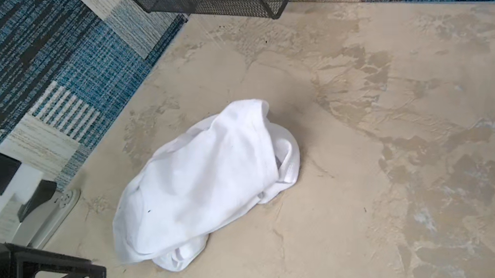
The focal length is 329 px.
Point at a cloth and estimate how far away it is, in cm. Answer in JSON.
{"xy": [207, 186], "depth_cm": 37.7}
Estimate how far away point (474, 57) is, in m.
0.342
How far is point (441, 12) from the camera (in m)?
0.391
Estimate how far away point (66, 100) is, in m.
0.632
